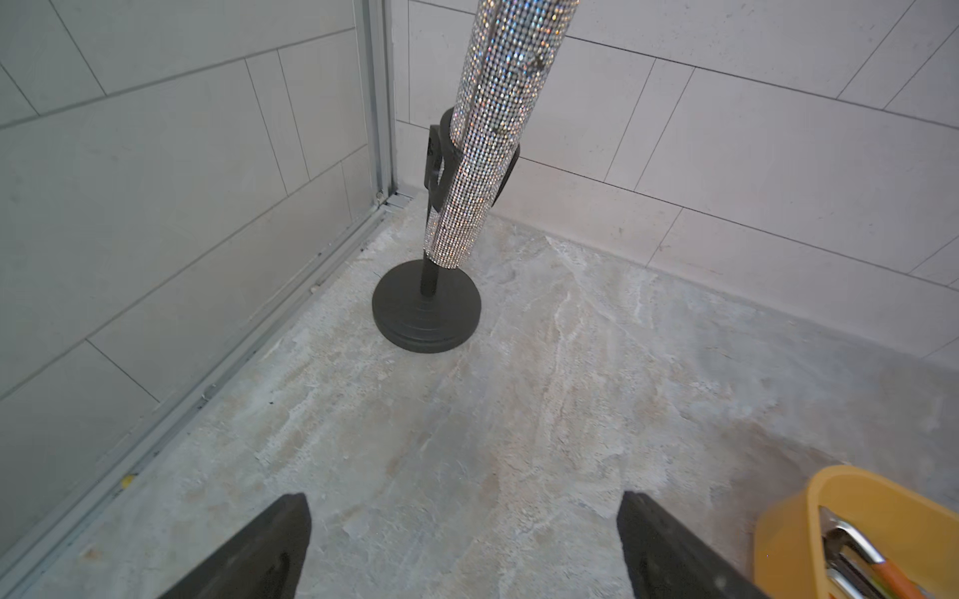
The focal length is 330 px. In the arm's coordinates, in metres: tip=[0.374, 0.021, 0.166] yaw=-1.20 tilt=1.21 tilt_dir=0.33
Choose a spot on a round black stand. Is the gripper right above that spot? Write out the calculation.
Round black stand: at (427, 315)
Going straight down, the gripper lands at: (436, 580)
Gap right in the picture ≈ -0.022 m
Gap up in the picture ≈ 0.188 m
Picture right, in the arm's axes = (cos(yaw), sin(yaw)) = (cos(-1.20), sin(-1.20)) = (0.362, -0.932)
Picture up, in the arm's axes = (-sin(yaw), cos(yaw)) = (0.932, 0.362)
Move = gap right × picture right + gap up × picture up = -0.022 × (0.362, -0.932) + 0.188 × (0.932, 0.362) = (0.167, 0.089) m
New position = tip + move = (0.374, 0.021) + (0.167, 0.089) = (0.541, 0.110) m
Distance to move = √(0.167² + 0.089²) = 0.189 m
Lined up (within 0.02 m)? 0.189 ≥ 0.02, so no
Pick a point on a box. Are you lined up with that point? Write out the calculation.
Box: at (789, 523)
Going straight down, the gripper lands at: (436, 580)
Gap right in the picture ≈ 0.220 m
Gap up in the picture ≈ 0.024 m
Picture right, in the arm's axes = (cos(yaw), sin(yaw)) = (cos(-1.20), sin(-1.20)) = (0.362, -0.932)
Picture up, in the arm's axes = (-sin(yaw), cos(yaw)) = (0.932, 0.362)
Move = gap right × picture right + gap up × picture up = 0.220 × (0.362, -0.932) + 0.024 × (0.932, 0.362) = (0.102, -0.196) m
New position = tip + move = (0.374, 0.021) + (0.102, -0.196) = (0.476, -0.175) m
Distance to move = √(0.102² + (-0.196)²) = 0.221 m
Lined up (within 0.02 m)? 0.221 ≥ 0.02, so no
